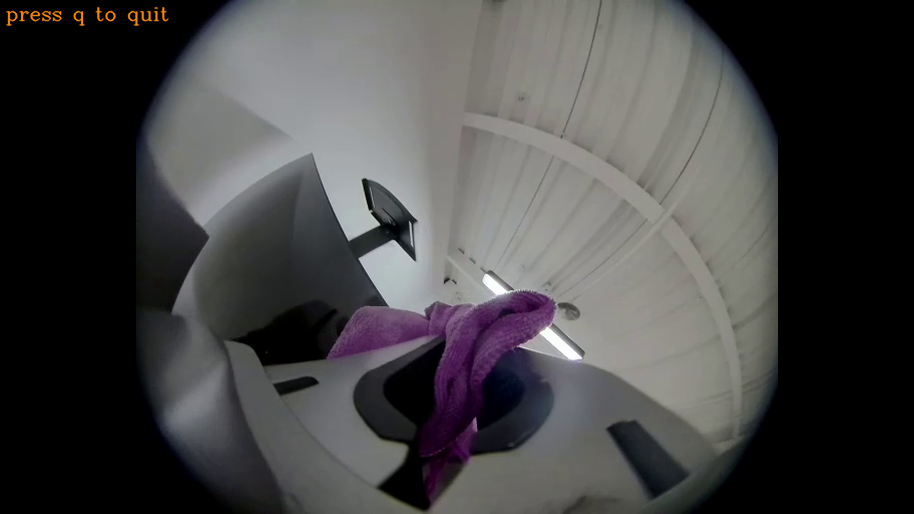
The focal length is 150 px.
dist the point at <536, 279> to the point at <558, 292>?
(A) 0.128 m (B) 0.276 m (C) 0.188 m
(B)
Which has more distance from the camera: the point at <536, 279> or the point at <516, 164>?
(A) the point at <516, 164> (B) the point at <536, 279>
(B)
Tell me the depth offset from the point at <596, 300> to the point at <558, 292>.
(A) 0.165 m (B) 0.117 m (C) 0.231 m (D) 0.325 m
(D)
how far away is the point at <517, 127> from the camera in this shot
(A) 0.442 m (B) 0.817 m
(B)
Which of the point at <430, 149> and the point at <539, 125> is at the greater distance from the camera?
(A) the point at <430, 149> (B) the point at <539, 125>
(A)
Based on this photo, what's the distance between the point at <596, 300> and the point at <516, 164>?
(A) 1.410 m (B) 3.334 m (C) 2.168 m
(A)
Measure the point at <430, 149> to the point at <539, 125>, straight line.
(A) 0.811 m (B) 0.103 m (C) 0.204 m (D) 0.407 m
(A)
